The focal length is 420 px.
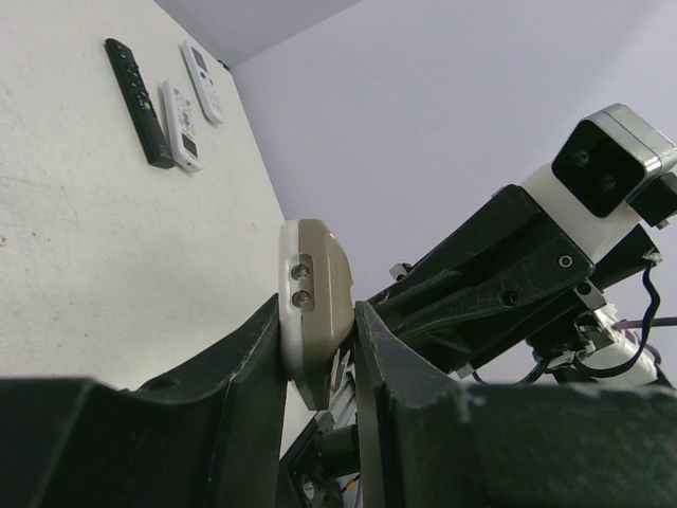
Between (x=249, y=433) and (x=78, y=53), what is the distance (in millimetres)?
478

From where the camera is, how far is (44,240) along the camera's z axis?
0.30 meters

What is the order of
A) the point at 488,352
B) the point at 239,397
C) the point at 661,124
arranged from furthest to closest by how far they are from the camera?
1. the point at 661,124
2. the point at 488,352
3. the point at 239,397

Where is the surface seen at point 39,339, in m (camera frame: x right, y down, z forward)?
(-0.190, 0.052, 0.264)

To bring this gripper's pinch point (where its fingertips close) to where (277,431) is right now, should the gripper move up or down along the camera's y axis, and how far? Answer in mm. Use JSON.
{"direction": "down", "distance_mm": 31}

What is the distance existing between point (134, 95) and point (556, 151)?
73.7 cm

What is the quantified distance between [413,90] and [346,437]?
67.8 centimetres

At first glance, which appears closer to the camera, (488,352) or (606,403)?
(606,403)

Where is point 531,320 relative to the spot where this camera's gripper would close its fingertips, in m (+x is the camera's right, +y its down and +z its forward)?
(0.109, 0.016, 0.072)

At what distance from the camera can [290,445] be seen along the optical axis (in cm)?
53.0

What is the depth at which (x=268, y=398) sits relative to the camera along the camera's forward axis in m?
0.10

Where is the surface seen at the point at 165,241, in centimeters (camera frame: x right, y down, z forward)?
(-18.0, -1.8, 43.7)

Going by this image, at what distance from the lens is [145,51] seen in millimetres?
557

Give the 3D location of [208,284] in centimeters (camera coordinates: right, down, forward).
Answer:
(-15.0, 3.0, 49.0)

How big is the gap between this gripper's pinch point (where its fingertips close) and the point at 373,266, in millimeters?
723

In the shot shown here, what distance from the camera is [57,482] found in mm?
32

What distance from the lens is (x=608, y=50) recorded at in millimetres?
785

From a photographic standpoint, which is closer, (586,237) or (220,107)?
(586,237)

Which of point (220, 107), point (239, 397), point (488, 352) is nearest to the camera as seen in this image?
point (239, 397)

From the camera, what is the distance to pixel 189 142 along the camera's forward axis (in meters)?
0.53

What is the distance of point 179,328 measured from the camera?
0.40m

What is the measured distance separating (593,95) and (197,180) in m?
0.75

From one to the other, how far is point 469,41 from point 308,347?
2.979 ft

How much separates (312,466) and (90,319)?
1.136 ft

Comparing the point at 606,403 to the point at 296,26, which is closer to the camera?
the point at 606,403

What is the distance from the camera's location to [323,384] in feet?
0.40

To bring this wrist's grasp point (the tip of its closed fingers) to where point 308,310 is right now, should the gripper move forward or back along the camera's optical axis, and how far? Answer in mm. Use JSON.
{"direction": "back", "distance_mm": 38}
